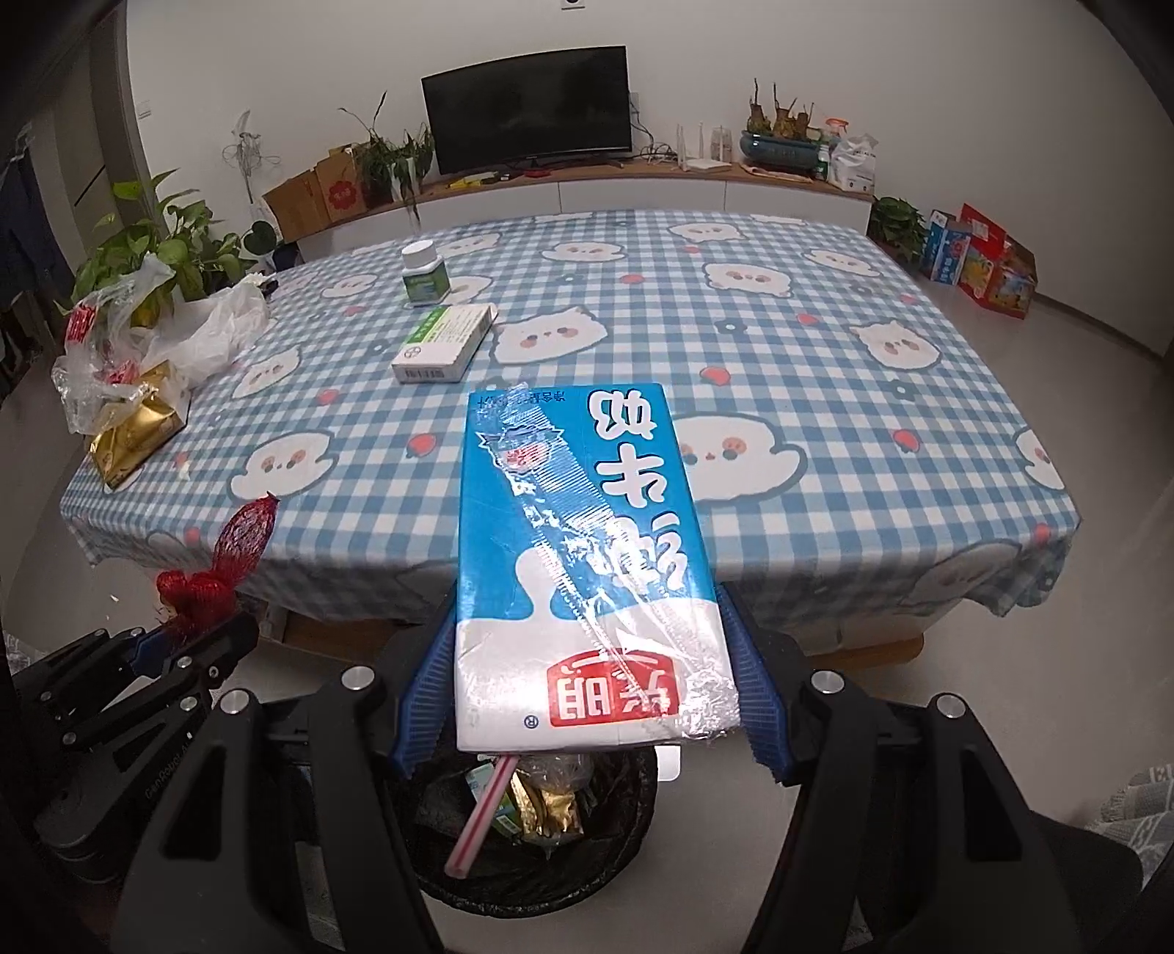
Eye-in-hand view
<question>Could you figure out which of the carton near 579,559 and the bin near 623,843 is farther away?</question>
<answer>the bin</answer>
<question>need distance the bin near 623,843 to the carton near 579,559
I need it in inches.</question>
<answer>13.4 in</answer>
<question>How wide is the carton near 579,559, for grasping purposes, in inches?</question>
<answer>2.5 in</answer>
